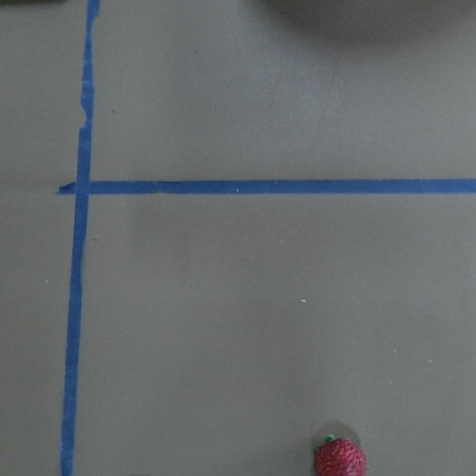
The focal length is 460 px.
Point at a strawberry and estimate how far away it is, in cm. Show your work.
Location: (340, 456)
Endpoints: (315, 455), (364, 455)
Apparent span = 364 - 315 = 49 px
Actual span ≈ 3.0 cm
Depth = focal length × actual span / apparent span = 460 × 3.0 / 49 = 28.2 cm
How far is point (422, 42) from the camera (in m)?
0.321
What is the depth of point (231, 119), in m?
0.326
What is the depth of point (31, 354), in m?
0.322
